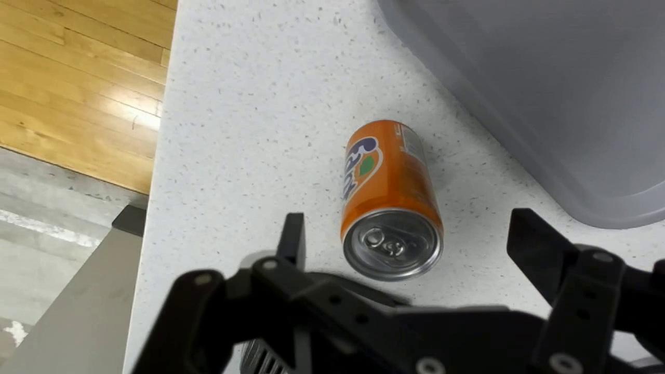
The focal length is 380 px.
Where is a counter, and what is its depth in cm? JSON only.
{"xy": [249, 130], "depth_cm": 28.5}
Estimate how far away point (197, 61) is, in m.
0.26
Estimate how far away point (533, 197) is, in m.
0.30
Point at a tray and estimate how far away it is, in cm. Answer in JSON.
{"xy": [581, 103], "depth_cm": 25.7}
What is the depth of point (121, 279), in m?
1.23
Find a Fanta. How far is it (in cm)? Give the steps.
Location: (392, 189)
Opposite edges: (343, 211), (433, 190)
Size in the image = sqrt((433 - 343)**2 + (211 - 190)**2) = 92 px
True size ~ 5.3 cm
Distance from the camera = focal length * true size / size in the image = 380 * 5.3 / 92 = 21.9 cm
